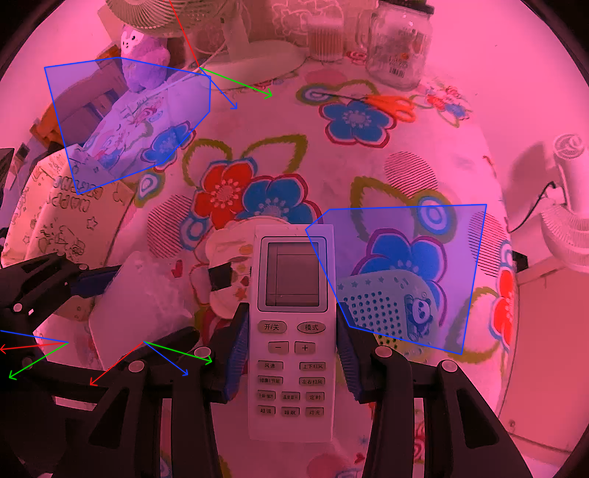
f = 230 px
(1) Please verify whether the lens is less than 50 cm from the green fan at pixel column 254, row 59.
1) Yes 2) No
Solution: 1) Yes
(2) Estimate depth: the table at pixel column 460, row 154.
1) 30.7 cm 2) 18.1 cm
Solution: 2) 18.1 cm
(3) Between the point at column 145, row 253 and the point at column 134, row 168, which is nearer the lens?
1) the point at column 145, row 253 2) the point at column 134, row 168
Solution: 1) the point at column 145, row 253
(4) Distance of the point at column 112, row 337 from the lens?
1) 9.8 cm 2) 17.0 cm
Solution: 1) 9.8 cm
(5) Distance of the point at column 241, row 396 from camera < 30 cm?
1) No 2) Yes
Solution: 2) Yes
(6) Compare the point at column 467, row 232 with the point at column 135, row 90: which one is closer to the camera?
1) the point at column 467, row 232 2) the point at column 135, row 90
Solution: 1) the point at column 467, row 232
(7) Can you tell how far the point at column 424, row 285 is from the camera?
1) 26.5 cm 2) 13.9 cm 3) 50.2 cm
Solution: 2) 13.9 cm
